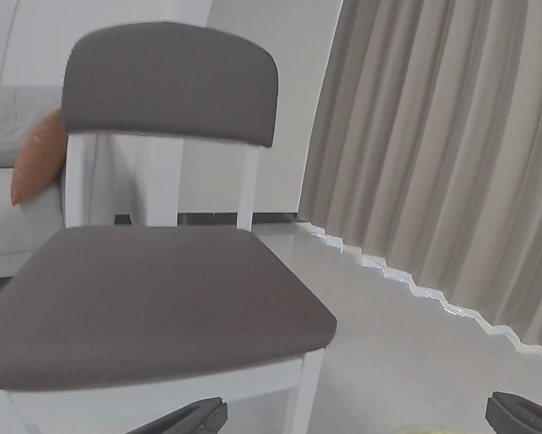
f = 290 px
Seen from the camera, the surface at (266, 234) lies at a depth of 2.04m.
Relative to the camera, the surface at (470, 187) sits at a depth of 1.23m.
The surface at (462, 298) sits 1.19m from the camera.
The z-distance from the camera to the surface at (477, 211) is 1.16m.
Given the surface at (209, 160) and the surface at (441, 186), the farther one from the lens is the surface at (209, 160).
The distance between the lens and the surface at (340, 89) is 2.03m.
The actual distance between the surface at (266, 234) and the surface at (462, 298) is close to 1.34m.
